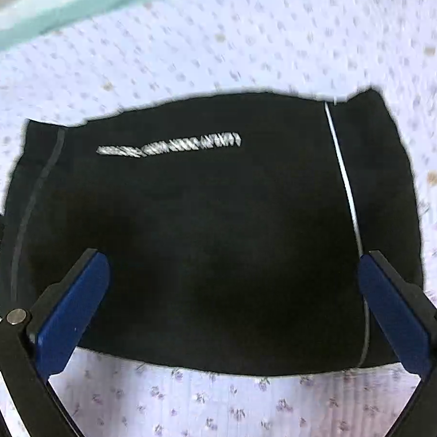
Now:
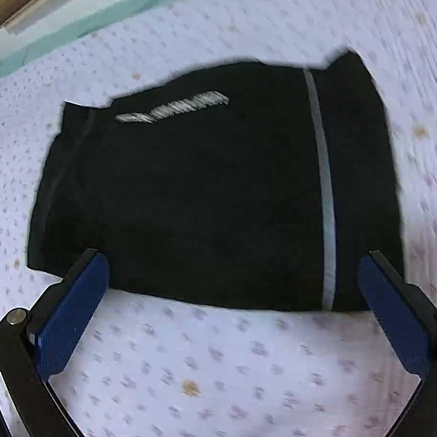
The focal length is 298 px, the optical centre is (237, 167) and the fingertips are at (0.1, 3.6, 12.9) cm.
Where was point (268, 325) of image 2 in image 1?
[292, 383]
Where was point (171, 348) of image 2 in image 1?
[185, 409]
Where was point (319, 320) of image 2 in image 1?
[343, 375]
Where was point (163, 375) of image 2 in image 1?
out of view
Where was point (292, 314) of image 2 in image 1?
[315, 375]
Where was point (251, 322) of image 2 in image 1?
[271, 382]
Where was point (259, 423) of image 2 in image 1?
out of view
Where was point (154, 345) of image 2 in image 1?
[165, 408]
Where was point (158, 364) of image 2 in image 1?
[173, 426]
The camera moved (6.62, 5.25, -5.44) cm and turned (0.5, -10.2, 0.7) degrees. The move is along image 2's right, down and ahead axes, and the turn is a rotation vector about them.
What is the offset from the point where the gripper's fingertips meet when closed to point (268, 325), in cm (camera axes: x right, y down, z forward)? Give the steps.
In image 1: (292, 383)
Lens distortion: too large to triangulate
Depth by eye ≈ 28.1 cm
Right of the camera ≈ 3.3 cm
Down from the camera ≈ 16.6 cm
Offset = (right, down, depth) - fingertips = (3.3, 16.6, 28.1) - (0.1, 3.6, 12.9) = (3.2, 13.0, 15.2) cm
Between the fingers? no
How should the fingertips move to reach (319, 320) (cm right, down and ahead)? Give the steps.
In image 1: (343, 375)
Lens distortion: too large to triangulate
Depth by eye ≈ 26.8 cm
Right of the camera ≈ 8.3 cm
Down from the camera ≈ 15.7 cm
Offset = (right, down, depth) - fingertips = (8.3, 15.7, 26.8) - (0.1, 3.6, 12.9) = (8.2, 12.1, 13.9) cm
Between the fingers? no
